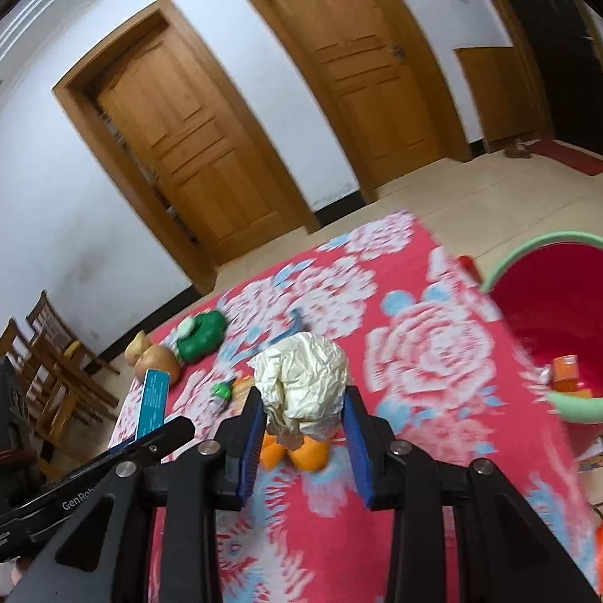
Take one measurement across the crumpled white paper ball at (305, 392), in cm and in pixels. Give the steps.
Real size ≈ 5.1 cm
Edge pixels: (290, 334), (318, 441)
Apparent size = sqrt((318 - 290)^2 + (441 - 334)^2) = 111 px
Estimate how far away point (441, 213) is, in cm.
133.3
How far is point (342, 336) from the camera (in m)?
0.290
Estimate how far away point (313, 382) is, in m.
0.117
